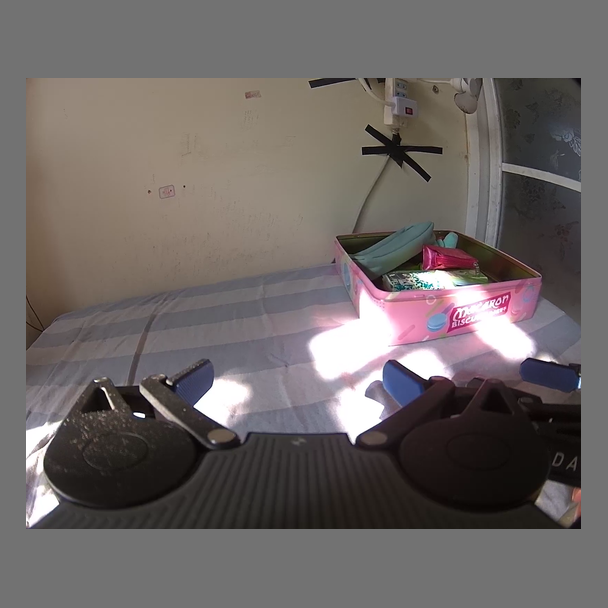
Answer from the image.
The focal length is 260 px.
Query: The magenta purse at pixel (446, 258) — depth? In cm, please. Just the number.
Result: 38.3
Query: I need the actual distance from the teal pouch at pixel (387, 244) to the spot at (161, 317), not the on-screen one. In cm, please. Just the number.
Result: 43.7
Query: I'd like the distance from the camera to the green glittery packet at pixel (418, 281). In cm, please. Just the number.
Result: 33.3
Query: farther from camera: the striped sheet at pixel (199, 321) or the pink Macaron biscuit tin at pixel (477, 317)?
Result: striped sheet
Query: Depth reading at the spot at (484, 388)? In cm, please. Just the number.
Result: 7.4
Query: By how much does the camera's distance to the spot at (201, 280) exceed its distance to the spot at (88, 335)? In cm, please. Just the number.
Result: 16.6
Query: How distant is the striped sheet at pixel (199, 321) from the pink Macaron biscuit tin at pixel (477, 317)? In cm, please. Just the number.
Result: 40.9
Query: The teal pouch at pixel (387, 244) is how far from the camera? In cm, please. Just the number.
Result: 46.2
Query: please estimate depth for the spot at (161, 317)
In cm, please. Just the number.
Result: 42.2
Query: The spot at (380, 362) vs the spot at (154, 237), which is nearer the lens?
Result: spot at (380, 362)
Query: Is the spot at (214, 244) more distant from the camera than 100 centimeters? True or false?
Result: false
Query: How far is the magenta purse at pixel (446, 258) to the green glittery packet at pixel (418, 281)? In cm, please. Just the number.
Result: 10.6
